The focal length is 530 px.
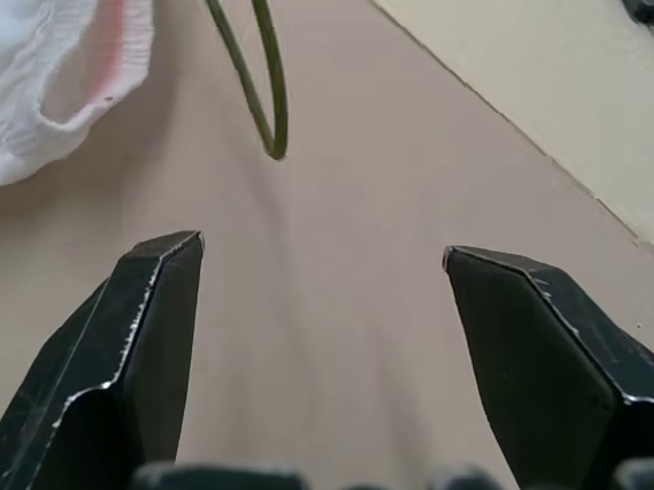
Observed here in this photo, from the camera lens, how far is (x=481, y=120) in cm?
30.2

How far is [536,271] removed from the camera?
0.254 feet

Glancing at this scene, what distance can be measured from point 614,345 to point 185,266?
0.06 m

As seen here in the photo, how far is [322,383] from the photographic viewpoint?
0.19m

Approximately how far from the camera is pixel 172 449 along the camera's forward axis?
0.07m

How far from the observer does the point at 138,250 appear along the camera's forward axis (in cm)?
7.8

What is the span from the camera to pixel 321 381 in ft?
0.63

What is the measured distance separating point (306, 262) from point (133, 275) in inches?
5.83

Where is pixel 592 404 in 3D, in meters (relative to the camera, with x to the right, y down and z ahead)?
(0.031, 0.018, 0.065)

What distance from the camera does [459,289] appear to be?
0.10 meters

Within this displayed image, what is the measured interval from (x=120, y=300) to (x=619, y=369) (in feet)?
0.20

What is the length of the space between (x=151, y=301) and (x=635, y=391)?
0.06 meters

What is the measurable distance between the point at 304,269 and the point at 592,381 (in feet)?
0.51

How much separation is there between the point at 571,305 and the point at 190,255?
5.7cm

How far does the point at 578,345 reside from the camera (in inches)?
2.61

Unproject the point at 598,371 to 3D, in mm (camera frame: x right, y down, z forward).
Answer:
(31, 14, 64)

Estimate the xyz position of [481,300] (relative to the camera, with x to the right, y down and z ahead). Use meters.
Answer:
(0.026, 0.009, 0.091)

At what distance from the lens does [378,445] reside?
0.612ft

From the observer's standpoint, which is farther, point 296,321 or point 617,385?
point 296,321
